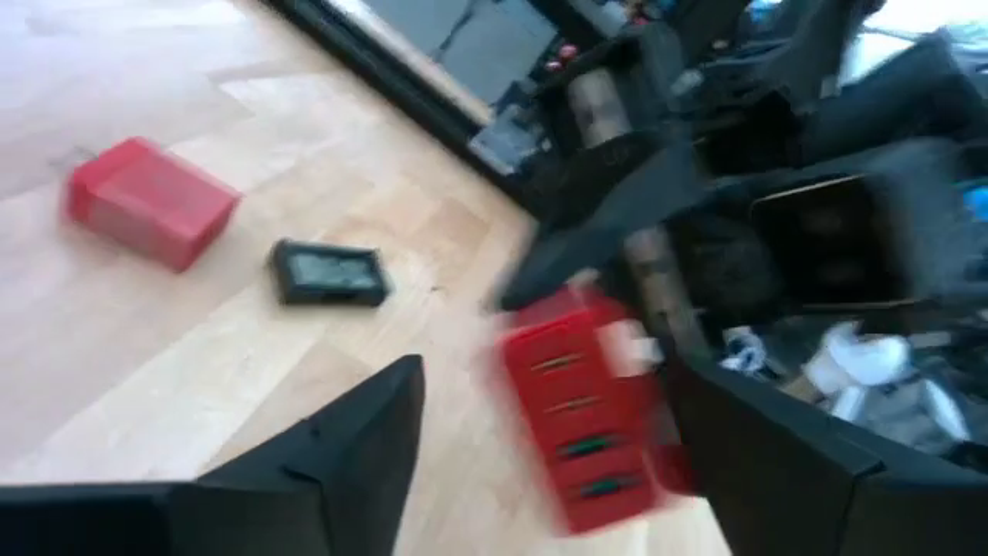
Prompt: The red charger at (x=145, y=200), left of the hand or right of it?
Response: My answer: left.

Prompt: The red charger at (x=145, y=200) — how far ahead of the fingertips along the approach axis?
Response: The red charger at (x=145, y=200) is 12.8 centimeters ahead.

